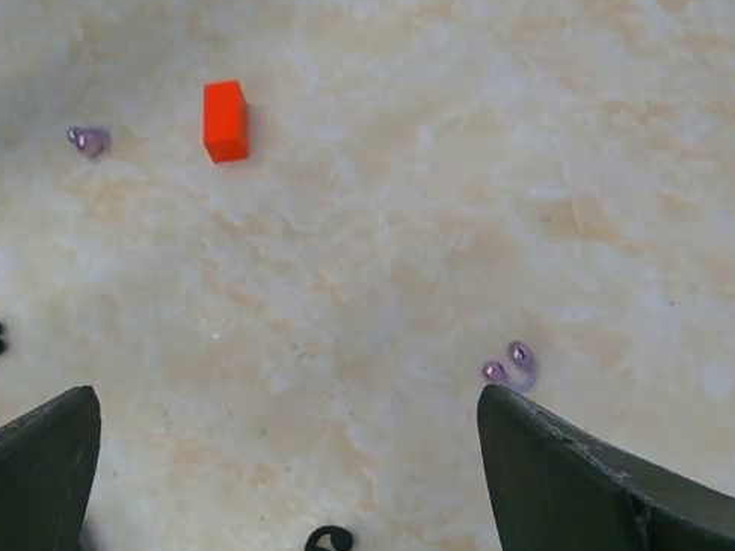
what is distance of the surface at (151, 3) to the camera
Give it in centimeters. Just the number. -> 52.6
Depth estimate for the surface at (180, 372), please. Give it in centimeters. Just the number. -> 39.2
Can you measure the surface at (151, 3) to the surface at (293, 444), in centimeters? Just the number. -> 37.9
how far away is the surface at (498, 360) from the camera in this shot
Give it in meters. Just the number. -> 0.384
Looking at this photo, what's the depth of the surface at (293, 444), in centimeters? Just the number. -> 37.0
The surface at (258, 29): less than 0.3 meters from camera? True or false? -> False.
